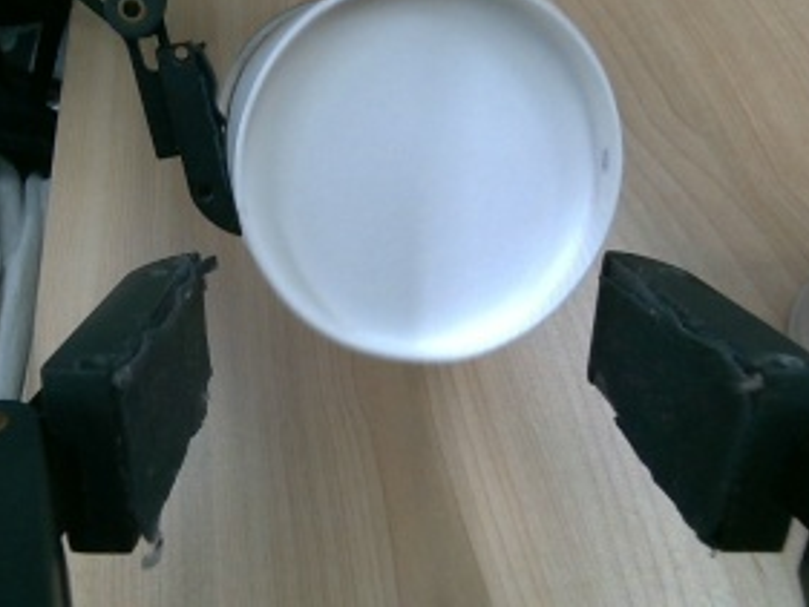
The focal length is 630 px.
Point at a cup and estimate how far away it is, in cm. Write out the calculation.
Position in the image: (424, 133)
Opposite edges: (240, 207), (618, 120)
Size in pixels = sqrt((618 - 240)^2 + (207 - 120)^2) = 388 px
Physical size ≈ 7.0 cm
Distance = focal length * physical size / size in pixels = 630 * 7.0 / 388 = 11.4 cm
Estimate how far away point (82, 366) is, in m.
0.067
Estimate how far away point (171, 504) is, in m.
0.191
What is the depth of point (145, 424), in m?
0.072
